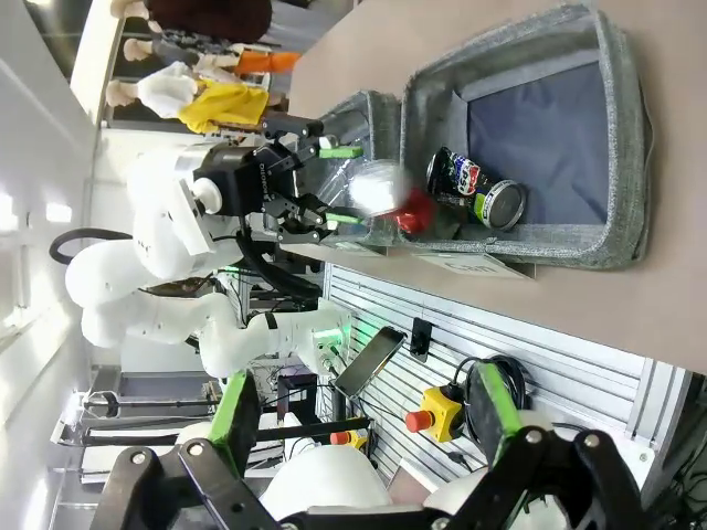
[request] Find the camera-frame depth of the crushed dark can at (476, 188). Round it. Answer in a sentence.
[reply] The distance from the camera to the crushed dark can at (476, 188) is 0.41 m.
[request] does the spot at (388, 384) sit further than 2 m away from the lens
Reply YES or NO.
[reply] NO.
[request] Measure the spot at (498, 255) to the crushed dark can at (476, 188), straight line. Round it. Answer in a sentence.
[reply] As the crow flies, the spot at (498, 255) to the crushed dark can at (476, 188) is 0.08 m.
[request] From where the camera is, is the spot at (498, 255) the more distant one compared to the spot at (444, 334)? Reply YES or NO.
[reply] NO.
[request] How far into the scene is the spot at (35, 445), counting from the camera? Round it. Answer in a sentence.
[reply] Judging by eye, the spot at (35, 445) is 2.42 m from the camera.
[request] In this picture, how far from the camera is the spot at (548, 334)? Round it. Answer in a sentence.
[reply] The spot at (548, 334) has a depth from the camera of 0.53 m.
